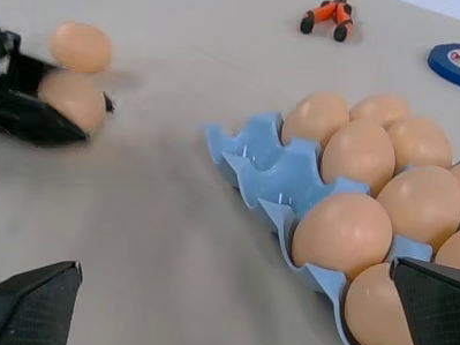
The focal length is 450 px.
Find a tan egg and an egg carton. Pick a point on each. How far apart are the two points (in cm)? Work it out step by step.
Tan egg: pixel (344, 233), depth ≈ 20.6 cm
Egg carton: pixel (277, 181), depth ≈ 26.7 cm
Difference in the image plane ≈ 3.8 cm
Depth difference = 26.7 − 20.6 = 6.1 cm
Total distance = √(difference in the image plane² + depth difference²) = √(3.8² + 6.1²) = 7.2 cm
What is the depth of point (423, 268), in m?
0.093
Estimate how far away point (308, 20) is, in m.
0.510
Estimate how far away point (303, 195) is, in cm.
26.0
